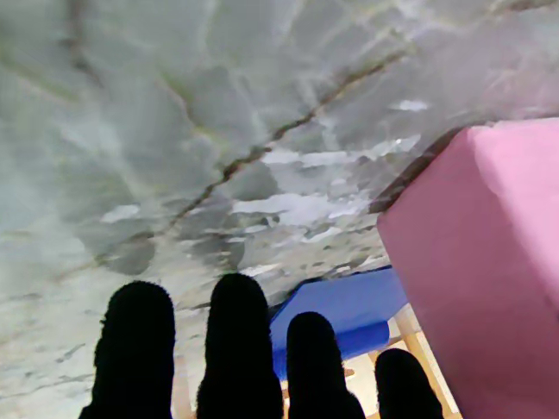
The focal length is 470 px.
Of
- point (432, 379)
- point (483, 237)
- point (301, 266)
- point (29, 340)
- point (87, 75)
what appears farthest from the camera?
point (432, 379)

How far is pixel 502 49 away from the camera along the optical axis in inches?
3.77

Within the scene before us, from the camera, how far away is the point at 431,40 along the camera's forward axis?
87 millimetres

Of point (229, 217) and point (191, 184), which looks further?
point (229, 217)

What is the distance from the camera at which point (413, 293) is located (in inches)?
5.89

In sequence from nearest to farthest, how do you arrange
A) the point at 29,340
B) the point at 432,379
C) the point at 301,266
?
the point at 29,340 < the point at 301,266 < the point at 432,379

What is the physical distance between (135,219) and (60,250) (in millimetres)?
18

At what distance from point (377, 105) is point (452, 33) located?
2.1 cm

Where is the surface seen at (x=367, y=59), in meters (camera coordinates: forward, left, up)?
(0.086, -0.016, 0.028)

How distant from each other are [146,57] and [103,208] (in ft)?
0.14

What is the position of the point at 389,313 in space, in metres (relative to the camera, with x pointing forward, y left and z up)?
(0.298, -0.072, -0.068)

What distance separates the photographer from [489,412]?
0.415 feet

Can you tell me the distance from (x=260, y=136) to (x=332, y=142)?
0.062ft

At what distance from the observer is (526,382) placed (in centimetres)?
11.1

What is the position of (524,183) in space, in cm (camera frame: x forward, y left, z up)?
(11.4, -6.4, 0.7)

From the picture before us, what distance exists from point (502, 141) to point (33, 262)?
0.12 m

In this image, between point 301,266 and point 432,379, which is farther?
point 432,379

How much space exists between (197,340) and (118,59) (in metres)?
0.18

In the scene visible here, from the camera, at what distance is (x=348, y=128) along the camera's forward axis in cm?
10.6

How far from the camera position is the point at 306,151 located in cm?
10.9

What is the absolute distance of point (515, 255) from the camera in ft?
0.36

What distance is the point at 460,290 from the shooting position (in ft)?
0.42

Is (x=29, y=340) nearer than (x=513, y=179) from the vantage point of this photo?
No
